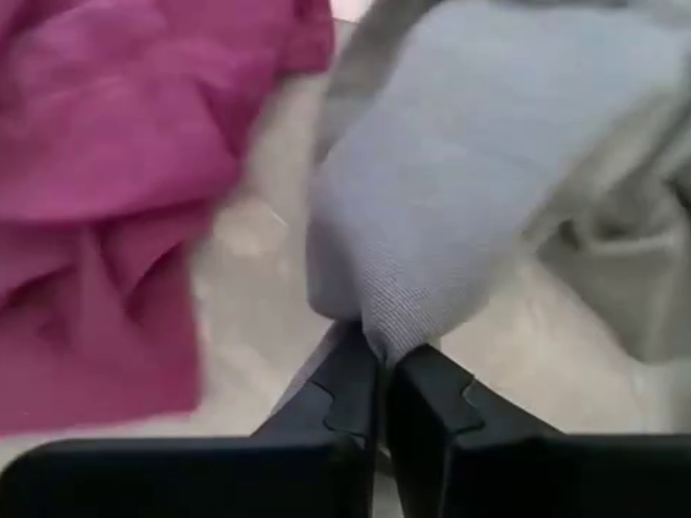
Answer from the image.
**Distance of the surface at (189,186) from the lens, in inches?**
7.0 in

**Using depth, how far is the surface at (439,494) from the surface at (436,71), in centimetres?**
11.8 cm

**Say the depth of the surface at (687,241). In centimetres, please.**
21.5 cm

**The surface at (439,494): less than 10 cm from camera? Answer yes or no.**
Yes

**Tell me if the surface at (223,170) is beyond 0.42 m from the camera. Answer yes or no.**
No

